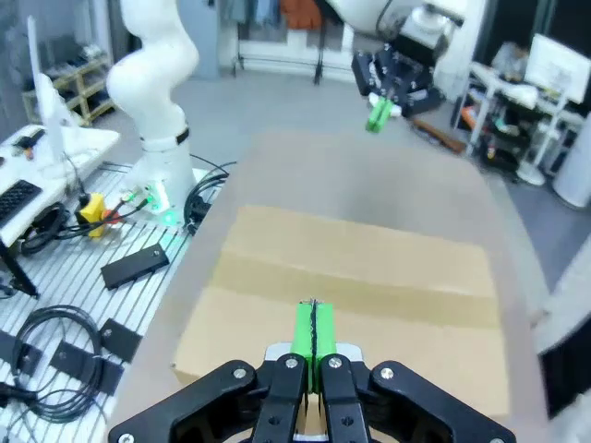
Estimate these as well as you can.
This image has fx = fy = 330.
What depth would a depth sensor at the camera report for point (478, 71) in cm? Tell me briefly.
It's 257.3 cm away.

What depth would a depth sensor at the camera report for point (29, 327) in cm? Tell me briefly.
It's 49.5 cm away.

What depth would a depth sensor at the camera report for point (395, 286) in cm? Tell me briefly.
It's 37.3 cm away.

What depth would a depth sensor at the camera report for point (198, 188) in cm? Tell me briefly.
It's 80.9 cm away.

